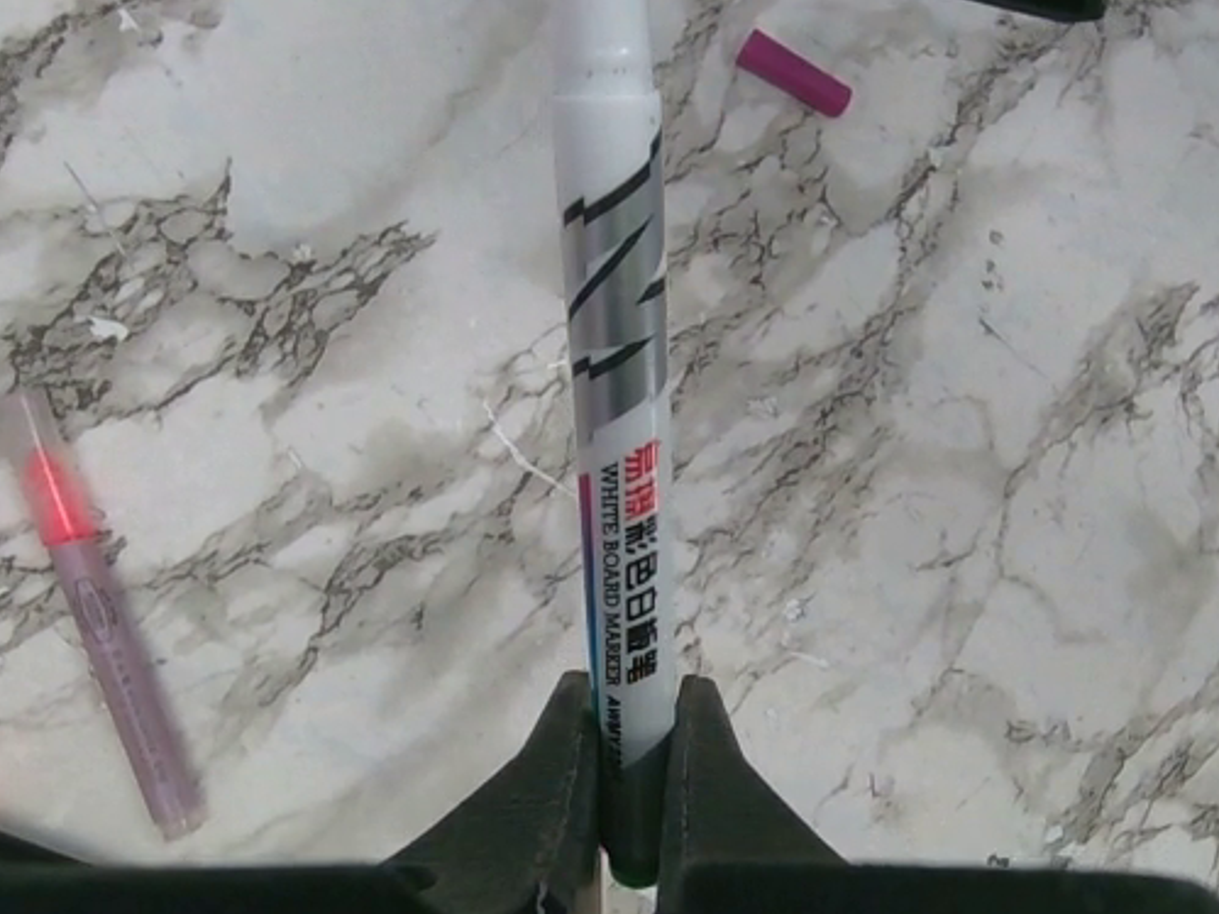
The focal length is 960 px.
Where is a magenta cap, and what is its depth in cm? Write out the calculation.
Pixel: (778, 64)
Opposite edges: (743, 45), (846, 106)
Apparent size = √((846 - 743)² + (106 - 45)²) = 120 px
True size ≈ 4.1 cm
Depth = focal length × true size / apparent size = 960 × 4.1 / 120 = 32.8 cm
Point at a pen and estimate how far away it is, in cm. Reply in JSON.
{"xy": [604, 89], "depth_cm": 8.2}
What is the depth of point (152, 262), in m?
0.261
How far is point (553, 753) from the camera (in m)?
0.110
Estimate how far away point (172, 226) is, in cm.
26.2
